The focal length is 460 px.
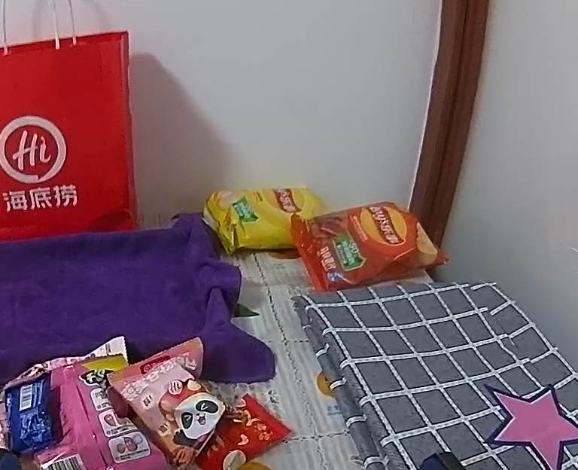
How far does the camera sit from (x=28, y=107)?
1.464 ft

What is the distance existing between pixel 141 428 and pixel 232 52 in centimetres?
49.7

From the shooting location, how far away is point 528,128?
57.1 centimetres

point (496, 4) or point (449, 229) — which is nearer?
point (496, 4)

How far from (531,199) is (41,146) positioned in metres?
0.622

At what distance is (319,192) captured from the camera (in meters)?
0.750

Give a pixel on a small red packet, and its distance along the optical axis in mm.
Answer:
(245,437), 331 mm

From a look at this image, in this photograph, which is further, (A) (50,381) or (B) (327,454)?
(B) (327,454)

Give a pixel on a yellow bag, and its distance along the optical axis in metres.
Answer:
(264, 208), 0.614 metres

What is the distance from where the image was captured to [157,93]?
605 mm

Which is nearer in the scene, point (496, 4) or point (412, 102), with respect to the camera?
point (496, 4)

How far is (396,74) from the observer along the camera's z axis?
689 mm

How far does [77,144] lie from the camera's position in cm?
48.6

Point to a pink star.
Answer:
(541,429)

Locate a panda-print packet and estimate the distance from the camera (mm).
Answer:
(185, 411), 319 mm

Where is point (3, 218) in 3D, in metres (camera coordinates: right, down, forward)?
(-0.353, -0.033, 0.503)

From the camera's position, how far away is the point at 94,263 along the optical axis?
52.9cm

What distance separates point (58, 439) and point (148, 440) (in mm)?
69

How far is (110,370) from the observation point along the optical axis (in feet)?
1.107

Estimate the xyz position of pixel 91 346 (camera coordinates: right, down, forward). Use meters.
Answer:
(-0.173, 0.095, 0.373)

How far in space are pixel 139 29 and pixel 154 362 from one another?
443 millimetres

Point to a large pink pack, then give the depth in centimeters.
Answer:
[98, 426], 28.9 centimeters

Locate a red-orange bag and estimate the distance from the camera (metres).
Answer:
(366, 245), 0.562 metres
